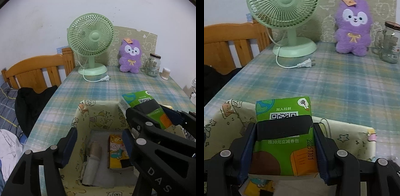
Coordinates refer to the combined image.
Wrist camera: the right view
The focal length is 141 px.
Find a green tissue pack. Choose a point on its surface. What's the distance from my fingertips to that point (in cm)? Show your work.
Where the fingertips would meet: pixel (284, 129), depth ≈ 12.9 cm
Green tissue pack: pixel (284, 128), depth ≈ 10.8 cm
Ahead = object depth - fingertip depth = 10.8 - 12.9 = -2.1 cm
Right of the fingertips ≈ 0.0 cm
Down from the fingertips ≈ -0.7 cm
Total distance = sqrt(ahead^2 + right^2 + down^2) = sqrt((-2.1)^2 + 0.0^2 + (-0.7)^2) = 2.2 cm
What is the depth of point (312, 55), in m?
0.48
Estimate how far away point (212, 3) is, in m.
0.62
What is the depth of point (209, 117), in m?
0.31
